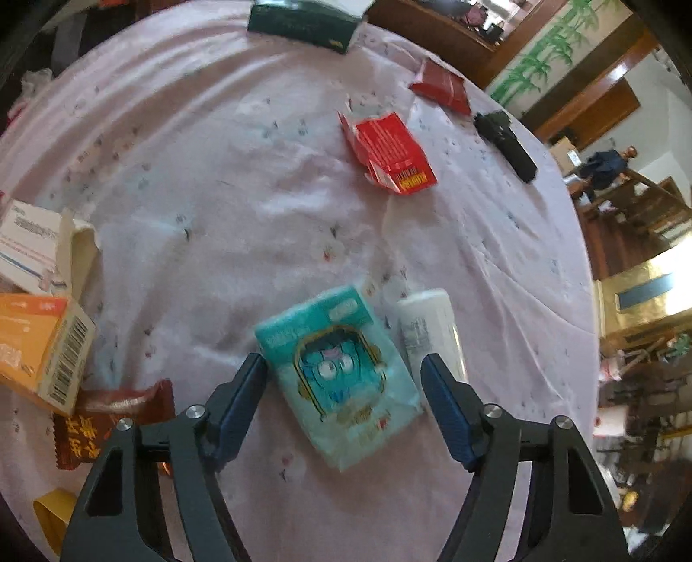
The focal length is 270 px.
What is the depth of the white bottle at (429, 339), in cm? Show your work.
Real span ≈ 3.0 cm
Edges: (403, 346), (458, 333)
Apparent span = √((458 − 403)² + (346 − 333)²) = 57 px
Depth = focal length × real span ÷ apparent span = 270 × 3.0 ÷ 57 = 14.2 cm
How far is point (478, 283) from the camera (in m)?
0.19
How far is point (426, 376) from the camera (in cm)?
10.5
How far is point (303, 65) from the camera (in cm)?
21.0
